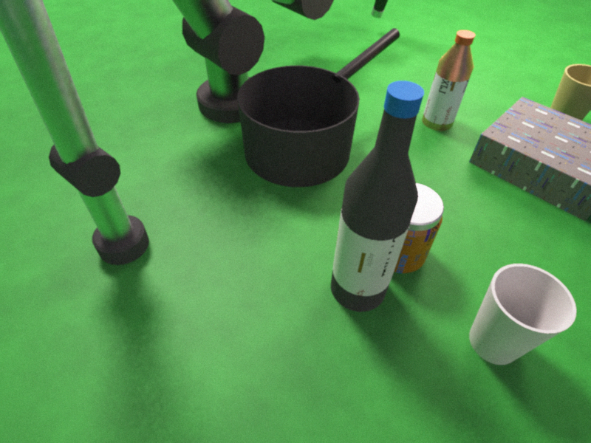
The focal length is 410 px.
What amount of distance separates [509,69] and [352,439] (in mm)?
916

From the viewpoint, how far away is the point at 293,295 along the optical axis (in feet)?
1.81

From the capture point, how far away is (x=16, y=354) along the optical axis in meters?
0.49

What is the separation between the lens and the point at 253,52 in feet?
2.42

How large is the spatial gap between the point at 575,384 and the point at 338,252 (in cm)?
31.7

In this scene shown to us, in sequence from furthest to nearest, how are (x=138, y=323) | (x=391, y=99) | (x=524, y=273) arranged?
1. (x=138, y=323)
2. (x=524, y=273)
3. (x=391, y=99)

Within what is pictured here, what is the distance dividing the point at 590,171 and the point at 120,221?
70.2cm

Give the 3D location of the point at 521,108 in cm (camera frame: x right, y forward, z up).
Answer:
(41.5, 74.7, 20.8)

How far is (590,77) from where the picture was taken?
789 millimetres

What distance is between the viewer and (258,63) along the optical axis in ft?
3.17

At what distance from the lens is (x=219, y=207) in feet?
2.15

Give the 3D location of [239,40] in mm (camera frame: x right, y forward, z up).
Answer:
(-96, 704, 313)

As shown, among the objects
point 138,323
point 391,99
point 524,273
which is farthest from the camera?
point 138,323

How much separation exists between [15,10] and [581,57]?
1.18 meters

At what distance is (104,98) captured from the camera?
86.0 centimetres

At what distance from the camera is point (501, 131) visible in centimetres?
69.9

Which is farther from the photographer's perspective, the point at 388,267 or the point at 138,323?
the point at 138,323

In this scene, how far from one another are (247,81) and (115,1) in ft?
2.59

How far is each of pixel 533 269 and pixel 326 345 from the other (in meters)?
0.25

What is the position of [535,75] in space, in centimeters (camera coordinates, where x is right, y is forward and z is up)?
(56.1, 95.0, 34.0)

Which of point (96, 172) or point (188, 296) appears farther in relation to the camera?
point (188, 296)

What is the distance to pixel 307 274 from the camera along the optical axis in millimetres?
575

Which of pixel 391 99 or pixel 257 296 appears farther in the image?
pixel 257 296
